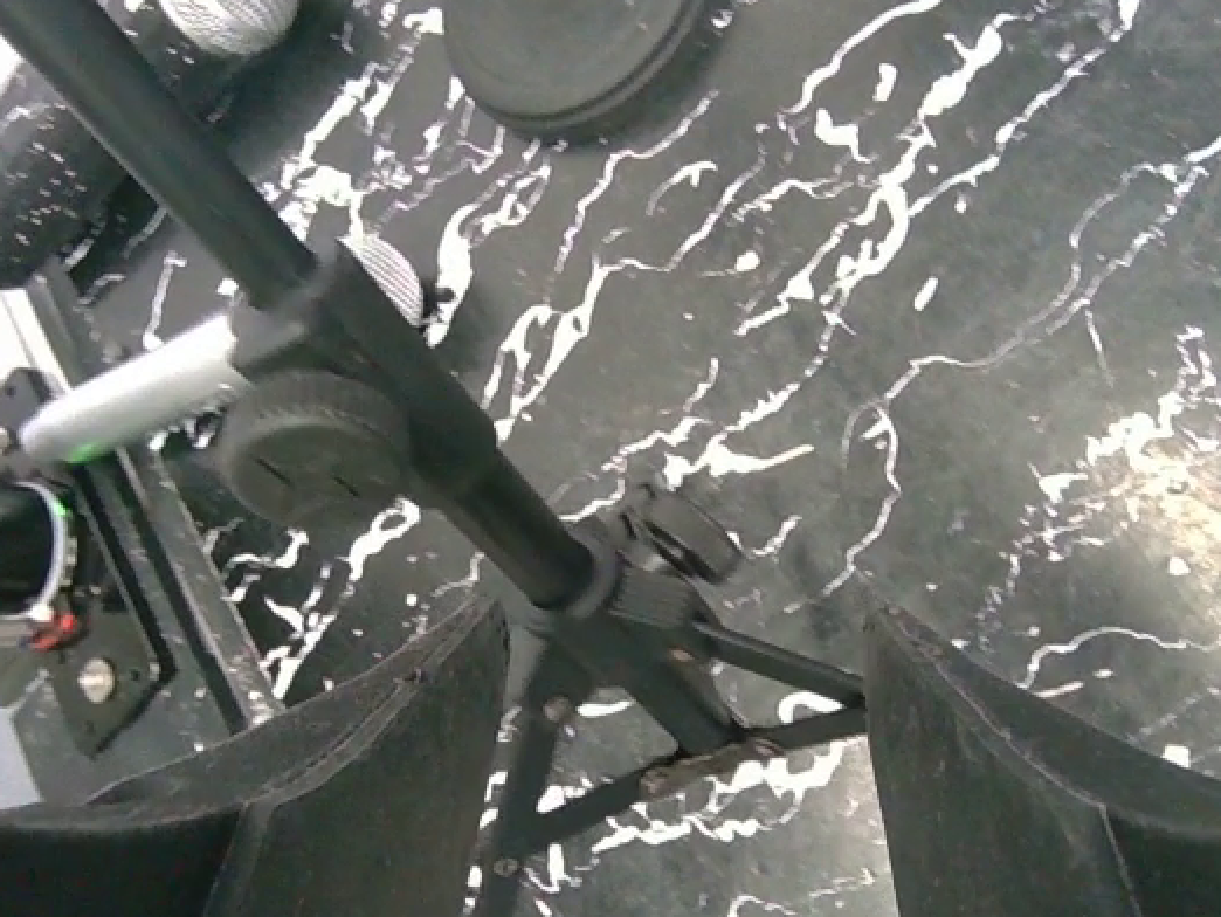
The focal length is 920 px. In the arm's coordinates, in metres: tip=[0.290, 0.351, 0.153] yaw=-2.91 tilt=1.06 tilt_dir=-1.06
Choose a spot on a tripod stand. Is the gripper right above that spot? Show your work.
Tripod stand: pixel (345, 424)
Going straight down, the gripper lands at: (887, 625)
Error right in the picture ≈ -0.022 m
Error up in the picture ≈ 0.025 m
Picture right, in the arm's axes = (cos(yaw), sin(yaw)) = (cos(-2.91), sin(-2.91)) = (-0.973, -0.230)
Picture up, in the arm's axes = (-sin(yaw), cos(yaw)) = (0.230, -0.973)
Move = error right × picture right + error up × picture up = -0.022 × (-0.973, -0.230) + 0.025 × (0.230, -0.973) = (0.027, -0.019) m
New position = tip + move = (0.290, 0.351) + (0.027, -0.019) = (0.317, 0.332) m
Length of the move = √(0.027² + (-0.019)²) = 0.033 m
Lined up (within 0.02 m)? 0.033 ≥ 0.02, so no
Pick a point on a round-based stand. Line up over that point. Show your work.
Round-based stand: pixel (574, 26)
Going straight down, the gripper lands at: (887, 625)
Error right in the picture ≈ -0.096 m
Error up in the picture ≈ 0.202 m
Picture right, in the arm's axes = (cos(yaw), sin(yaw)) = (cos(-2.91), sin(-2.91)) = (-0.973, -0.230)
Picture up, in the arm's axes = (-sin(yaw), cos(yaw)) = (0.230, -0.973)
Move = error right × picture right + error up × picture up = -0.096 × (-0.973, -0.230) + 0.202 × (0.230, -0.973) = (0.140, -0.174) m
New position = tip + move = (0.290, 0.351) + (0.140, -0.174) = (0.430, 0.177) m
Length of the move = √(0.140² + (-0.174)²) = 0.223 m
Lined up before the move (within 0.02 m)? 0.223 ≥ 0.02, so no
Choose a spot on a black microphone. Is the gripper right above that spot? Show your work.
Black microphone: pixel (225, 1)
Going straight down, the gripper lands at: (887, 625)
Error right in the picture ≈ -0.250 m
Error up in the picture ≈ 0.248 m
Picture right, in the arm's axes = (cos(yaw), sin(yaw)) = (cos(-2.91), sin(-2.91)) = (-0.973, -0.230)
Picture up, in the arm's axes = (-sin(yaw), cos(yaw)) = (0.230, -0.973)
Move = error right × picture right + error up × picture up = -0.250 × (-0.973, -0.230) + 0.248 × (0.230, -0.973) = (0.300, -0.184) m
New position = tip + move = (0.290, 0.351) + (0.300, -0.184) = (0.590, 0.167) m
Length of the move = √(0.300² + (-0.184)²) = 0.352 m
Lined up (within 0.02 m)? 0.352 ≥ 0.02, so no
